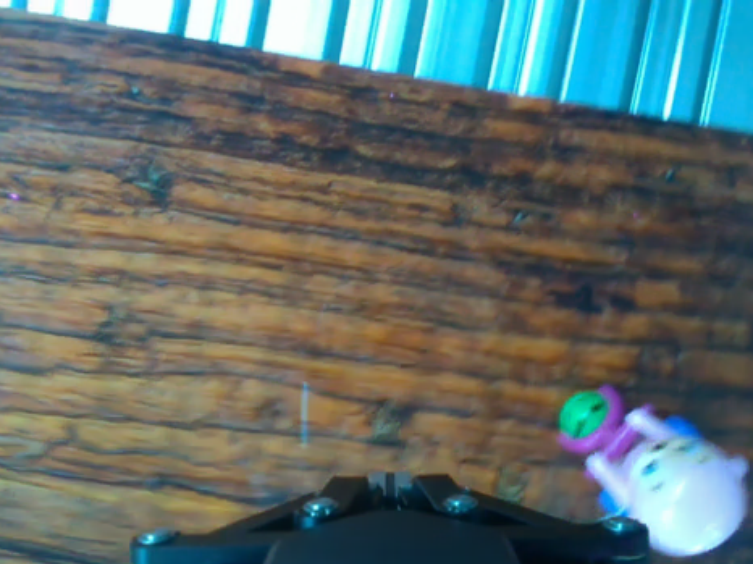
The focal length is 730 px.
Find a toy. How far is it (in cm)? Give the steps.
Location: (668, 477)
Edge pixels: (561, 413), (735, 528)
Apparent size = √((735 − 561)² + (528 − 413)²) = 209 px
True size ≈ 9.8 cm
Distance from the camera = focal length × true size / apparent size = 730 × 9.8 / 209 = 34.2 cm
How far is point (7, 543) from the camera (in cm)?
38.0
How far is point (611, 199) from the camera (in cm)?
39.6
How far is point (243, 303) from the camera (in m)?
0.385
